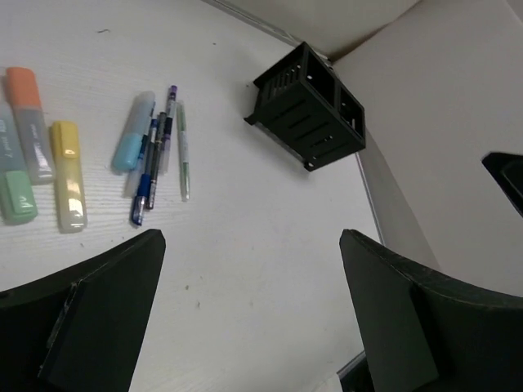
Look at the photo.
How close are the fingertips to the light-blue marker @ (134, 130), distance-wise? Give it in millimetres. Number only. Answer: 302
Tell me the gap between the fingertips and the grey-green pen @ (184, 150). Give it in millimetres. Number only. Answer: 326
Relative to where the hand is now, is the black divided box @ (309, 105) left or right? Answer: right
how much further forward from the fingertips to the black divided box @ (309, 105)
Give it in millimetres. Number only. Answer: 362
